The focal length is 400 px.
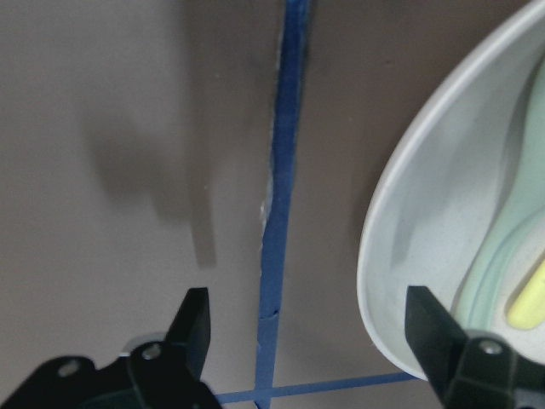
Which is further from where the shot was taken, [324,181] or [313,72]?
[324,181]

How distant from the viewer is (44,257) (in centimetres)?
14.6

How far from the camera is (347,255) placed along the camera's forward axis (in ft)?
0.563

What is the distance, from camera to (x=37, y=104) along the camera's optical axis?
116mm

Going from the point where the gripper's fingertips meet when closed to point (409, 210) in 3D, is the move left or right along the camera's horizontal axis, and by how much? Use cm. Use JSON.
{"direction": "right", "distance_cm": 4.1}

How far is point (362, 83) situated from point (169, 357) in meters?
0.099

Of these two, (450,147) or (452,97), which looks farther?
(450,147)

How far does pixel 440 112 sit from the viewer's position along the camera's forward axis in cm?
10.8

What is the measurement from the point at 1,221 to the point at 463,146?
0.167 m

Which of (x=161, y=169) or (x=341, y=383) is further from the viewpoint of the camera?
(x=341, y=383)

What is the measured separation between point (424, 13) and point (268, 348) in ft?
0.526

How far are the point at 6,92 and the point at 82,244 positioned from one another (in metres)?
0.058

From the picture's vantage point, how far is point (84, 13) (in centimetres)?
10.5

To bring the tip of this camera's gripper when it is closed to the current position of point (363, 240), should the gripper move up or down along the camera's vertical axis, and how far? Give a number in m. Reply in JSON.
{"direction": "up", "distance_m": 0.027}

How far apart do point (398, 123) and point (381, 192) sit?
3.3cm

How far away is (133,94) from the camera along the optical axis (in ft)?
0.390

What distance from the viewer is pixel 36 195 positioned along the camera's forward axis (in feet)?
0.432

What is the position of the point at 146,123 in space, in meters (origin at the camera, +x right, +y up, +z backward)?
(-0.042, 0.025, -0.125)

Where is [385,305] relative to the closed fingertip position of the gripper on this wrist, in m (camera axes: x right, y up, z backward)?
(0.034, -0.005, -0.012)

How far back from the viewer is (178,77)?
0.119 metres

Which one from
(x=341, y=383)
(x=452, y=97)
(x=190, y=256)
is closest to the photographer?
(x=452, y=97)

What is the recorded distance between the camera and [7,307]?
0.512 ft

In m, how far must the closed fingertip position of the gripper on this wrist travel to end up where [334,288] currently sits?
0.027

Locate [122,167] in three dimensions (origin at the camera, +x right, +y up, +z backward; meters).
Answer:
(-0.052, 0.012, -0.132)

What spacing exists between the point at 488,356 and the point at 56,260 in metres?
0.144

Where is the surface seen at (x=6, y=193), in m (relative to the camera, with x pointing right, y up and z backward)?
(-0.089, 0.003, -0.130)

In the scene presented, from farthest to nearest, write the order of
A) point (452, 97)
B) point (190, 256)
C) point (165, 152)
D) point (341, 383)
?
point (341, 383)
point (190, 256)
point (165, 152)
point (452, 97)
